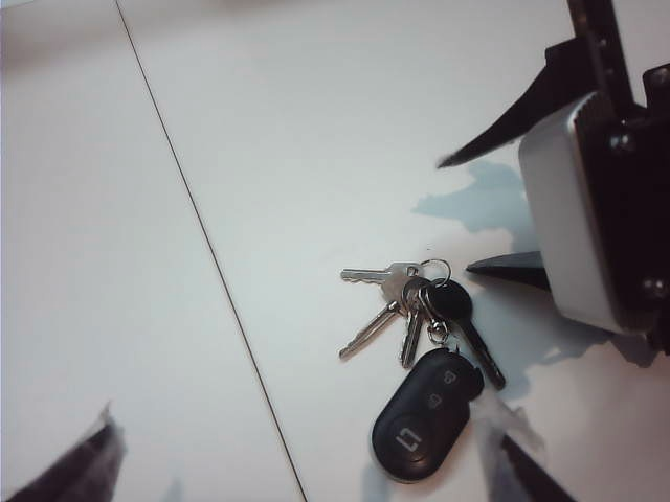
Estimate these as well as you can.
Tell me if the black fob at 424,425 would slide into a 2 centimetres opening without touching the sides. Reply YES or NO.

NO.

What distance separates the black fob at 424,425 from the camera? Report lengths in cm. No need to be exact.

Approximately 22 centimetres.

